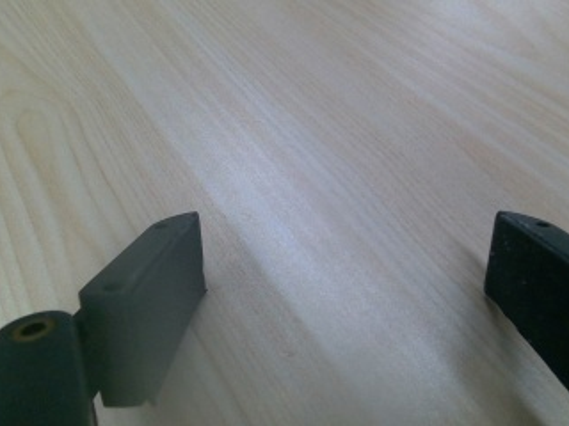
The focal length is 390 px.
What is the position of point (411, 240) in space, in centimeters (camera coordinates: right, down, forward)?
(3.7, 0.8, 11.0)

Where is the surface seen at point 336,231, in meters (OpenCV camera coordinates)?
(0.016, 0.006, 0.113)

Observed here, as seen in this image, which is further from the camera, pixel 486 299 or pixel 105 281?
pixel 486 299

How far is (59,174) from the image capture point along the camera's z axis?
13.0 centimetres

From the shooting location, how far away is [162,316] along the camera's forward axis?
0.072 metres

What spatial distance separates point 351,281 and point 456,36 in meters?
0.114

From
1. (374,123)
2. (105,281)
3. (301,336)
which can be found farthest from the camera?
(374,123)

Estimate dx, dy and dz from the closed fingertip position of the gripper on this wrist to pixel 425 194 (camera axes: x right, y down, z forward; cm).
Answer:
(2.8, -1.4, 0.6)

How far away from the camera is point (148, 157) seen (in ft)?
0.430

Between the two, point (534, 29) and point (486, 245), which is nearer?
point (486, 245)

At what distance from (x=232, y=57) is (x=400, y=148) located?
76mm

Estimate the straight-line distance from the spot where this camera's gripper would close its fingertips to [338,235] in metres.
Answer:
0.002

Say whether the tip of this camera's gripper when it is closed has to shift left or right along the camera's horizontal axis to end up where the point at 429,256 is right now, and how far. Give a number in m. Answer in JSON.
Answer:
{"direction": "right", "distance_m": 0.025}

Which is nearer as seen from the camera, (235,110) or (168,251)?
(168,251)

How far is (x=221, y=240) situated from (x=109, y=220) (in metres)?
0.035

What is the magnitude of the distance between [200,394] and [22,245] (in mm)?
70

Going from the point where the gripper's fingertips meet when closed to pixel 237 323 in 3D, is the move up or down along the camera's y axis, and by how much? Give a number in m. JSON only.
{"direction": "down", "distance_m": 0.021}

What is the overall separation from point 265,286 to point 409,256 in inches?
1.64

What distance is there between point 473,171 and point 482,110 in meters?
0.027

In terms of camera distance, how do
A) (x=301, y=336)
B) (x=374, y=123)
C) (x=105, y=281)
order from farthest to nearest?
(x=374, y=123), (x=301, y=336), (x=105, y=281)

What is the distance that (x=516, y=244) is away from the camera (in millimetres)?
78

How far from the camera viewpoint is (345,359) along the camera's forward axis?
0.315 ft

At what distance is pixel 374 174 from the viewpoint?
0.400 feet

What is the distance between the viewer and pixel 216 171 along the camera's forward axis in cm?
12.6

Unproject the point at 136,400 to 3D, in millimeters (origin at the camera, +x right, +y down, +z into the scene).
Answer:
(-25, 31, 66)

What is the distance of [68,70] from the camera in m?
0.154

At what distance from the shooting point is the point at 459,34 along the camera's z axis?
6.00 inches
